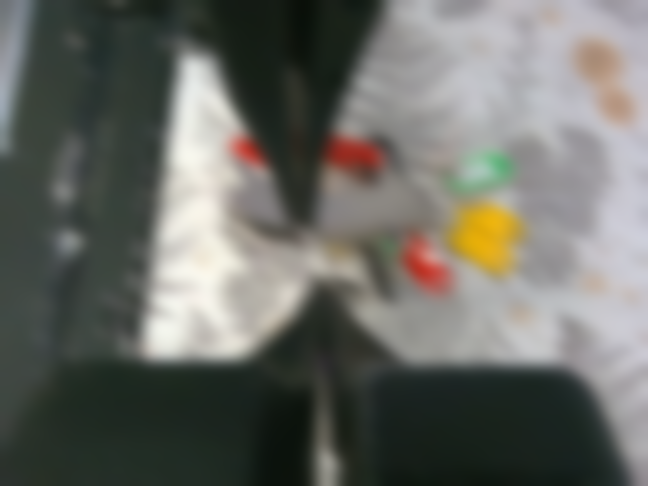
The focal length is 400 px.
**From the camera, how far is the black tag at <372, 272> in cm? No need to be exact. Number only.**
28

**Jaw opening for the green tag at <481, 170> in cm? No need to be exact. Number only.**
2

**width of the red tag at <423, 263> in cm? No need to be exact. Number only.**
2

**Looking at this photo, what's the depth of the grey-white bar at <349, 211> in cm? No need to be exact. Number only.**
23

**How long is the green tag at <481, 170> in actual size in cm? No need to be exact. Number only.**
4

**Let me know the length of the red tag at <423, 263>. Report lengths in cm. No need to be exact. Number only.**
4

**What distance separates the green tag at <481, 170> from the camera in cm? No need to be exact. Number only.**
29

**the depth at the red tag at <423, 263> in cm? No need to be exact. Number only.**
27

